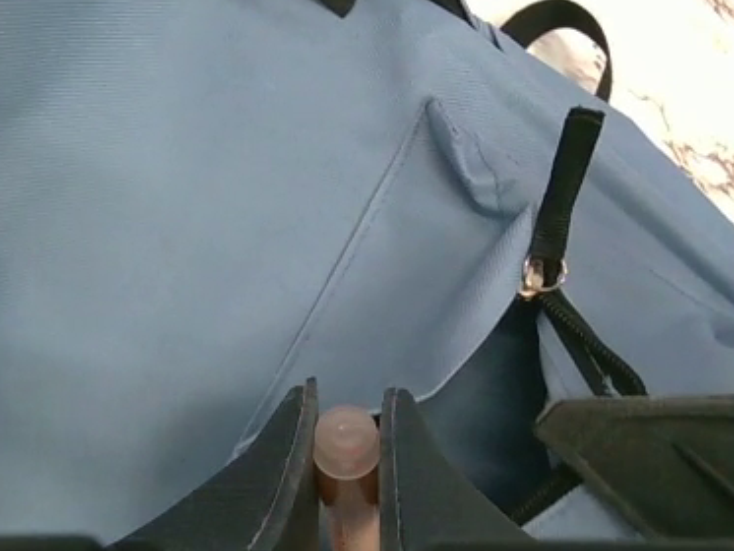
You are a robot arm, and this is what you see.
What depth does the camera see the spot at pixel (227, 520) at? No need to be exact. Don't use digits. eight centimetres
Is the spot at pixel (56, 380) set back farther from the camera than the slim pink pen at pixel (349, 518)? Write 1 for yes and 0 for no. 1
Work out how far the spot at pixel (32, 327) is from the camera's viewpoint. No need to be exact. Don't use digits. twenty-two centimetres
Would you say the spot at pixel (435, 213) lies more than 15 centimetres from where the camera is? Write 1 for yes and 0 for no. 1
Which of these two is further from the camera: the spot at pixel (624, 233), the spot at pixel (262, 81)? the spot at pixel (624, 233)
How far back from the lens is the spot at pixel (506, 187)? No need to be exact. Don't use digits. twenty-four centimetres
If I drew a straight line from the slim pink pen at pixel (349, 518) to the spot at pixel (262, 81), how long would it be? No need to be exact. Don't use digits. sixteen centimetres
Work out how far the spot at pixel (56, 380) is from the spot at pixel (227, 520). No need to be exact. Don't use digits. fifteen centimetres
